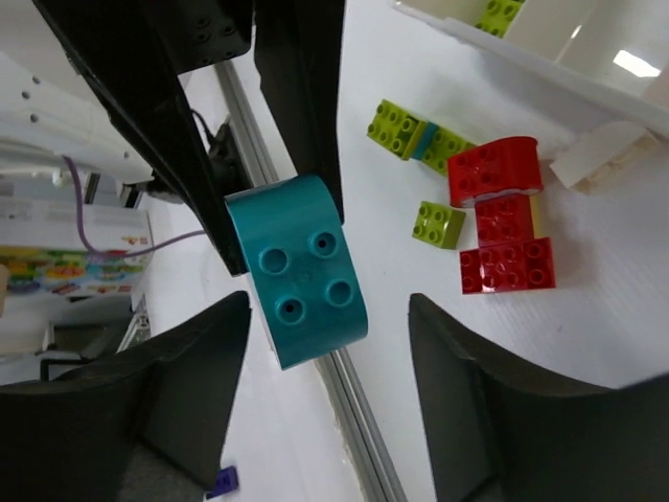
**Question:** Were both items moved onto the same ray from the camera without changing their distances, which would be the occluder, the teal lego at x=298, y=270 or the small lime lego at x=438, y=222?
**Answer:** The teal lego.

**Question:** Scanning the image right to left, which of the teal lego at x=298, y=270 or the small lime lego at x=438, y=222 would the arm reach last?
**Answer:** The teal lego.

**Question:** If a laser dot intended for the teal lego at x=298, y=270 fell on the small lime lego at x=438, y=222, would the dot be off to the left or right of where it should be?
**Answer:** Right.

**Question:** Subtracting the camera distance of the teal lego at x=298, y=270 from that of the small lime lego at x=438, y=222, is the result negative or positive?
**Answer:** Positive.

